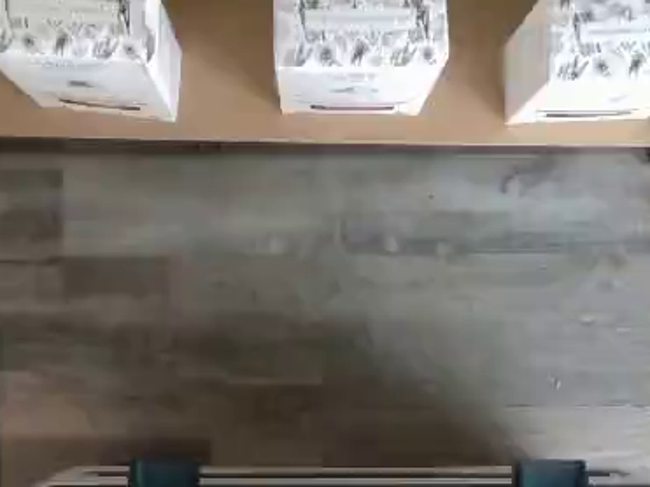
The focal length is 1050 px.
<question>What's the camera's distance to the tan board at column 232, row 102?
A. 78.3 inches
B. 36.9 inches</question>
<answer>B</answer>
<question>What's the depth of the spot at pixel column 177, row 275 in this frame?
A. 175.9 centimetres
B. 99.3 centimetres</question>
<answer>B</answer>
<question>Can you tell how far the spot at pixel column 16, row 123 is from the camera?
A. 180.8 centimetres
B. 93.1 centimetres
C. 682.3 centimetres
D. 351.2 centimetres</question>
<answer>B</answer>
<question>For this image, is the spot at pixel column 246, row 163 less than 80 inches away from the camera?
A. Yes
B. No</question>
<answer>A</answer>
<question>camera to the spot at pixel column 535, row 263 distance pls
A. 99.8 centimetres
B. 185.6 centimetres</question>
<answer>A</answer>
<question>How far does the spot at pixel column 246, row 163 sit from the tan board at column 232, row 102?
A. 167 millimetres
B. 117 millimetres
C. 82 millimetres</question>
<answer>C</answer>
